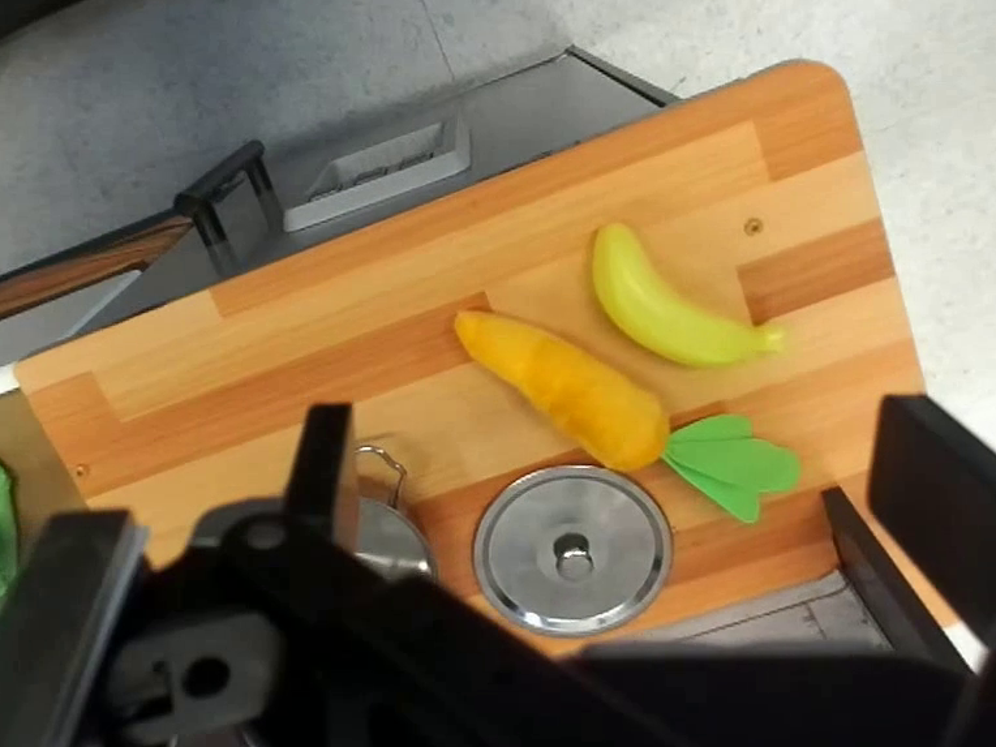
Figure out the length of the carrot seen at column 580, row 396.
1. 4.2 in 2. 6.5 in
1
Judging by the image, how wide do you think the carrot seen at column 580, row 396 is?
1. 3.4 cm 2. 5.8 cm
1
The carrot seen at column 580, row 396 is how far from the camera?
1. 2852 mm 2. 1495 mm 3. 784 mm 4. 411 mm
4
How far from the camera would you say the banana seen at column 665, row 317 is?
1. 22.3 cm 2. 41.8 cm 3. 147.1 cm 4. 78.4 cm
2
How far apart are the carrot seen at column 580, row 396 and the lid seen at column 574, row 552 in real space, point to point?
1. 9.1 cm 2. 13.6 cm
1
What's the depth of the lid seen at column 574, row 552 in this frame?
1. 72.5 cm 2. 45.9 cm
2
